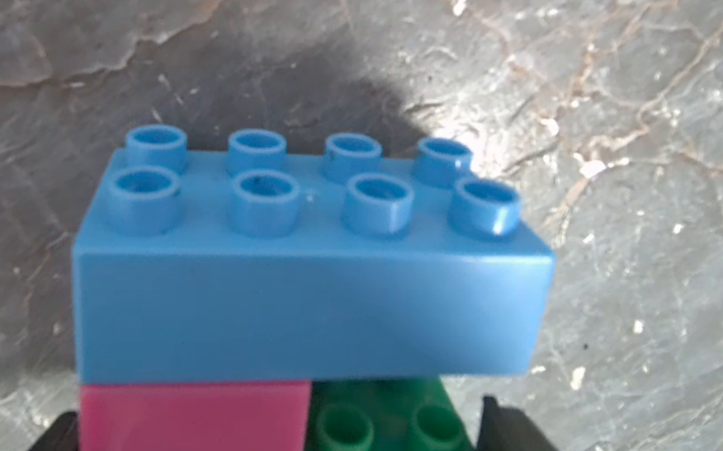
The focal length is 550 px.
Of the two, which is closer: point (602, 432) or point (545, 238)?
point (545, 238)

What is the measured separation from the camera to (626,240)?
13.8 centimetres

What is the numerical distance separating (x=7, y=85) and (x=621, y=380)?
156 mm

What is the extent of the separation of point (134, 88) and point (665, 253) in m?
0.125

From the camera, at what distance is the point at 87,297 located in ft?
0.214

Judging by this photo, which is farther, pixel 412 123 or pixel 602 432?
pixel 602 432

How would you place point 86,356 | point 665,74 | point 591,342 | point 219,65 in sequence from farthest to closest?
point 591,342, point 665,74, point 219,65, point 86,356

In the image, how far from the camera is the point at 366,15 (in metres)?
0.093

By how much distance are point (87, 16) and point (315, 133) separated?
43 mm

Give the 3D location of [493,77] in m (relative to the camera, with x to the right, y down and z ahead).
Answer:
(0.024, -0.027, 0.108)

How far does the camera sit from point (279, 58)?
92 mm

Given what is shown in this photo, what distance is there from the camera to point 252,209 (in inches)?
2.78

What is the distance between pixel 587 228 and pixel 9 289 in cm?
11.9

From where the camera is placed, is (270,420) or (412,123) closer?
(270,420)

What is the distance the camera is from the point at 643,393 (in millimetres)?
165

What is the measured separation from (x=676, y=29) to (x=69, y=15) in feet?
0.377

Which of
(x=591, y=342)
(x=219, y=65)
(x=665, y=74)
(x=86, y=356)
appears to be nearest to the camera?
(x=86, y=356)

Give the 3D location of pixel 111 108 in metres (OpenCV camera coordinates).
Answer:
(-0.042, -0.018, 0.085)

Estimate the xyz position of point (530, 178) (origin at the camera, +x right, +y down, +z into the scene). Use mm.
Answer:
(34, -10, 121)

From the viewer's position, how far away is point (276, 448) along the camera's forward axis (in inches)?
3.23

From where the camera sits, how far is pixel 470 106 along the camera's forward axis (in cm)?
10.9

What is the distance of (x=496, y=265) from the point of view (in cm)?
7.9

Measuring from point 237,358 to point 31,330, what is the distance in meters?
0.051
